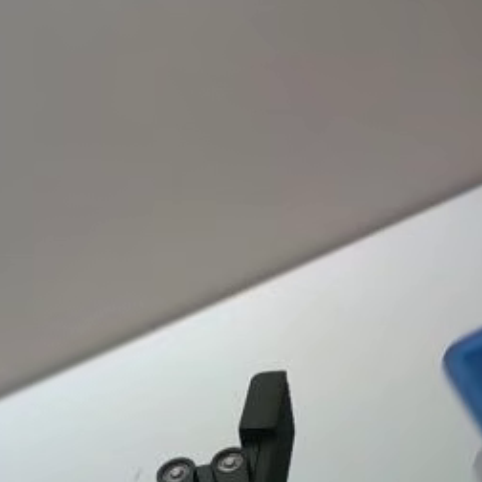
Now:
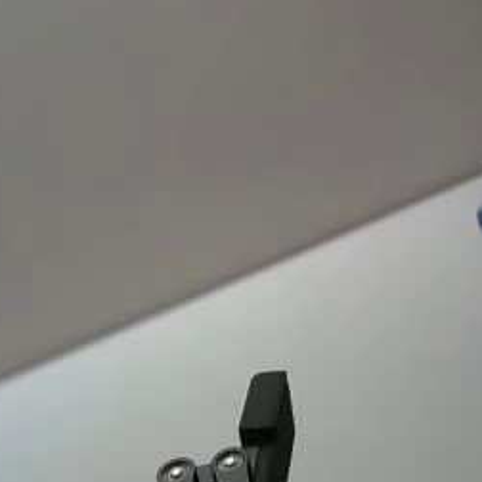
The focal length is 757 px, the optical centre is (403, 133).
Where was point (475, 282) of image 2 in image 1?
hidden
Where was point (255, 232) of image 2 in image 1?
[218, 260]
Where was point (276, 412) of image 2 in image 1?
on the gripper
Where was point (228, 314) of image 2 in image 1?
[180, 371]
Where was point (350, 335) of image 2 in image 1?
[303, 440]
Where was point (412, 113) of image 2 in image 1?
[404, 118]
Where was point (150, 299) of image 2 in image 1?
[100, 338]
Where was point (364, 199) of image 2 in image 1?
[346, 218]
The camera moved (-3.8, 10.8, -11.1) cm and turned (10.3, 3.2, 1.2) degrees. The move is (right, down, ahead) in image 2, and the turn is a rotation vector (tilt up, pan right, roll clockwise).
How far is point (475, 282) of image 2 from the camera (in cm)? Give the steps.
Match in image 1: hidden, so can't triangulate
Depth ≈ 50.0 cm
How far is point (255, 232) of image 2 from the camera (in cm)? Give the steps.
Match in image 1: (218, 260)
Lens distortion: small
Corrected for the turn = (218, 260) rotated by (-10.3, -3.2, -1.2) degrees = (166, 414)
Shift in y = 414 − 232 = 182 px
Pixels from centre = 414 − 133 = 281 px
Depth = (focal length × move down − pixels from centre × move ahead) / shift = (757 × 10.8 − 281 × (-11.1)) / 182 = (8175.6 − (-3119.1)) / 182 = 11294.7 / 182 = 62.1 cm
